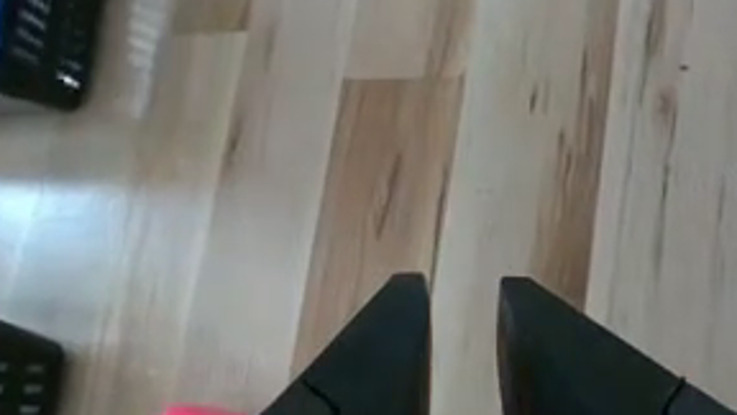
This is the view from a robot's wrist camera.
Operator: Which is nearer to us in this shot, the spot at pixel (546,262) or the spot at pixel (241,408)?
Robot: The spot at pixel (546,262)
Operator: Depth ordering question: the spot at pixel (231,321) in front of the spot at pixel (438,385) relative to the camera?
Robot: Nope
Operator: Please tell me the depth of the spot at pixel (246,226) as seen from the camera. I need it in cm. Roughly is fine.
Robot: Approx. 28 centimeters
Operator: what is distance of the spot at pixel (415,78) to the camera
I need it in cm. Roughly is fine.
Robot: Approx. 26 centimeters
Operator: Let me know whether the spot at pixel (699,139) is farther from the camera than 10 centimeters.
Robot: Yep
